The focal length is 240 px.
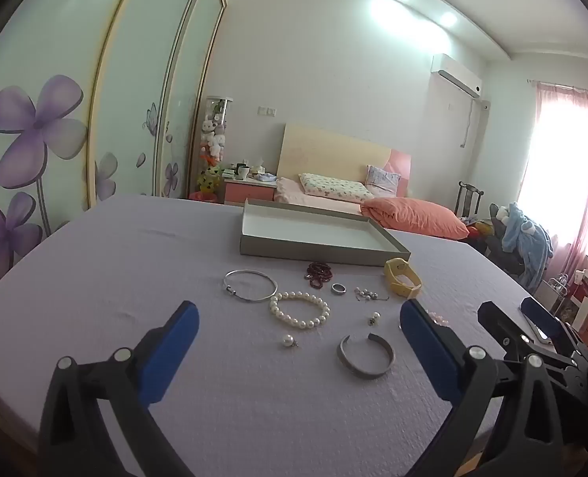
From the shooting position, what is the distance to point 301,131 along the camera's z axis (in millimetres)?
2227

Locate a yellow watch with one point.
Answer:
(402,280)

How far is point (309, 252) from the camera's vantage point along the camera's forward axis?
40.6 centimetres

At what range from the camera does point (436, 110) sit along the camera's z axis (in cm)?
233.7

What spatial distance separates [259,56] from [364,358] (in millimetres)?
2569

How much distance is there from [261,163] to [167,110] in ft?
3.51

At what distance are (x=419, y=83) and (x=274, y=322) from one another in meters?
3.11

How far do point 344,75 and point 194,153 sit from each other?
68.12 inches

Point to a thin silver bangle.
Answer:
[249,285]

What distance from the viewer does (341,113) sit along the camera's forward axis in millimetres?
2252

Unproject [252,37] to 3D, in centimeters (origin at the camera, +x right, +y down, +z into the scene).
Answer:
(-42.9, -199.3, 177.1)

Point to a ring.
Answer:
[338, 289]

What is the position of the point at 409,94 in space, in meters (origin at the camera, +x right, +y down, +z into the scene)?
(1.326, -1.671, 2.225)

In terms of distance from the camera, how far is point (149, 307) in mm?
238

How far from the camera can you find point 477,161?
2.54 metres

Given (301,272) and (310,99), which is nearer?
(301,272)

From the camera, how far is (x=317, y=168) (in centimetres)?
239.0

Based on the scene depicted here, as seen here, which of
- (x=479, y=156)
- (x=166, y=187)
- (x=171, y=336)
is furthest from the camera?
(x=479, y=156)

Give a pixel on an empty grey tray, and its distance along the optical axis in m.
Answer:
(302,251), 0.403 m

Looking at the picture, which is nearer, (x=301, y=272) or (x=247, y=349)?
(x=247, y=349)

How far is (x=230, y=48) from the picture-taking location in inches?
70.50

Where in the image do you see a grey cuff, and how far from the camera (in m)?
(366, 357), 0.238 m

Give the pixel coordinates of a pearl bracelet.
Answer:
(299, 310)
